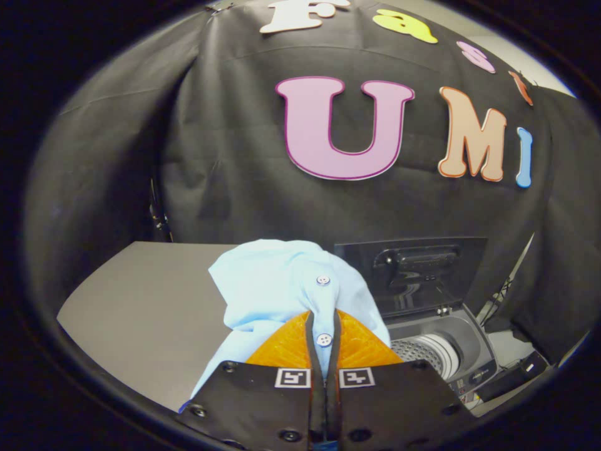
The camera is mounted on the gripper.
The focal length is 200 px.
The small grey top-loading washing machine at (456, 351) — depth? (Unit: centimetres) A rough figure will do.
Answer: 29
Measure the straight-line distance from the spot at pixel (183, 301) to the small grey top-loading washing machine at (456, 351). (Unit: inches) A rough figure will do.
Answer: 24
